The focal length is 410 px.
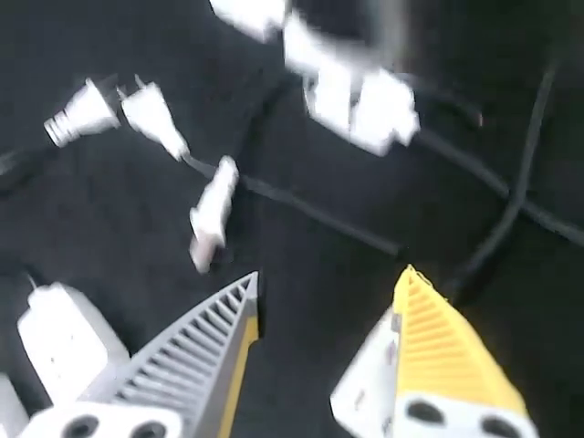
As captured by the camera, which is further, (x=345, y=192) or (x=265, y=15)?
(x=265, y=15)

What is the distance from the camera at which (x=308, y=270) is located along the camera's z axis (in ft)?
0.646

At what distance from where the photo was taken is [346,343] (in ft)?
0.596

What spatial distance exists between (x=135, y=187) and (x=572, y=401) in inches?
8.87

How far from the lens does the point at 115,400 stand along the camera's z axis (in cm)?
7.7

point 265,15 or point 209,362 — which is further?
point 265,15

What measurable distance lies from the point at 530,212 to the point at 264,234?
12.4cm

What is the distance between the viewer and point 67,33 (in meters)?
0.290

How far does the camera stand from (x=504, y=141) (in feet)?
0.670

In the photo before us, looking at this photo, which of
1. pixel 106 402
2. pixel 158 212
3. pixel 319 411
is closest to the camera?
pixel 106 402

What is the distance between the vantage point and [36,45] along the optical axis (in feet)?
0.956

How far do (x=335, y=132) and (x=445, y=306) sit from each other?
0.136 meters

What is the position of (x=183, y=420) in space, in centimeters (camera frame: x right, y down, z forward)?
(-1.7, 3.6, 7.2)

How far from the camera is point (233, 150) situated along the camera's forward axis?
0.231m

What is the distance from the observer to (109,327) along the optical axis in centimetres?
19.7

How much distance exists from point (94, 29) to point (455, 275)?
0.276 metres

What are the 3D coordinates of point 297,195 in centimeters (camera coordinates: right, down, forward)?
(0.8, -0.9, 21.3)

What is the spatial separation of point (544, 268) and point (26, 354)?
245 millimetres

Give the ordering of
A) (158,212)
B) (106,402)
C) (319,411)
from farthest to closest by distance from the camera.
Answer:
(158,212), (319,411), (106,402)

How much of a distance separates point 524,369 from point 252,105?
0.184 meters

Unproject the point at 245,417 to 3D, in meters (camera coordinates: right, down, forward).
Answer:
(-0.016, 0.087, 0.177)

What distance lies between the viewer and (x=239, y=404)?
0.588ft
